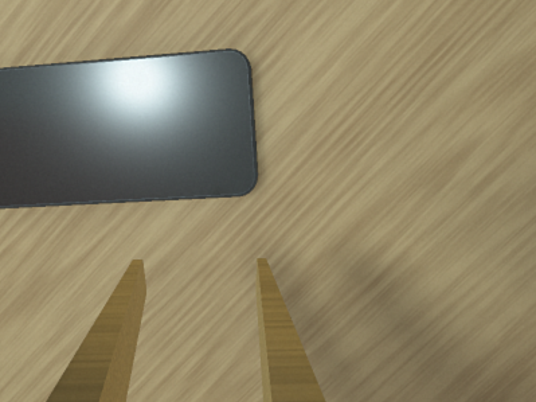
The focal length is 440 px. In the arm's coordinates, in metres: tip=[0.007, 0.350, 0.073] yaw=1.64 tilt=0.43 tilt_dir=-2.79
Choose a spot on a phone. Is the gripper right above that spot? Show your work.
Phone: pixel (112, 131)
Spot straight below the gripper: (231, 220)
Offset right in the image ~ -0.063 m
Offset up in the image ~ 0.048 m
Image right, in the arm's axes = (cos(yaw), sin(yaw)) = (cos(1.64), sin(1.64)) = (-0.069, 0.998)
Image up, in the arm's axes = (-sin(yaw), cos(yaw)) = (-0.998, -0.069)
Move = offset right * image right + offset up * image up = -0.063 * (-0.069, 0.998) + 0.048 * (-0.998, -0.069) = (-0.044, -0.066) m
Target = tip + move = (0.007, 0.350) + (-0.044, -0.066) = (-0.037, 0.284) m
Distance to move = sqrt((-0.044)**2 + (-0.066)**2) = 0.079 m
Lined up (within 0.02 m)? 0.079 >= 0.02, so no
